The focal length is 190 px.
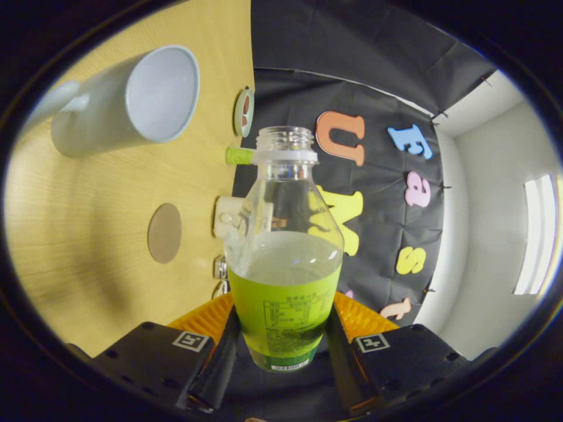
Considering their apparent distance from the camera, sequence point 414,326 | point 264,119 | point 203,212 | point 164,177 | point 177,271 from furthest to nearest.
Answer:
point 264,119 → point 203,212 → point 177,271 → point 164,177 → point 414,326

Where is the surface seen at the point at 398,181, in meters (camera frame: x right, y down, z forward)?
(0.670, -0.200, 0.924)

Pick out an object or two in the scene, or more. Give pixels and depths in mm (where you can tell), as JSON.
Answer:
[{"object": "clear bottle", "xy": [284, 258]}, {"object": "white cup", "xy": [128, 102]}, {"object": "white cylinder", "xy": [227, 215], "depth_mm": 490}, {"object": "lit panel", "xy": [535, 234]}, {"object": "round brown coaster", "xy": [165, 232], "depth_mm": 294}, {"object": "wooden table", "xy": [99, 275]}]

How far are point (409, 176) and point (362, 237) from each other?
1.776 ft

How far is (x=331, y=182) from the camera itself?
2.808ft

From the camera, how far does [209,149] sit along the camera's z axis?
46.5 centimetres

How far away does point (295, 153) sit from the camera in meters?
0.090

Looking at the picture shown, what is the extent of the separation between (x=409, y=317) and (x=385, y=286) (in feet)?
1.856

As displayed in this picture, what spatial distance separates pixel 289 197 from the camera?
89mm

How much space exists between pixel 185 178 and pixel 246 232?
346 millimetres

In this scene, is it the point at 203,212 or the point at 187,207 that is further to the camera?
the point at 203,212

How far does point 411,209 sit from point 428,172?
36.5cm

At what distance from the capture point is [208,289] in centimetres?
52.6

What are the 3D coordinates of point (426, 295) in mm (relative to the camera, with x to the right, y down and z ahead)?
(1124, 748, 989)

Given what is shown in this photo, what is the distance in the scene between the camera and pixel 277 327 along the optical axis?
8.3 cm

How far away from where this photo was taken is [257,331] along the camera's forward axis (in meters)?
0.089

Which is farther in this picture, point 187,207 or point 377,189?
point 377,189

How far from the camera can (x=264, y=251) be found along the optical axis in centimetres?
8.2
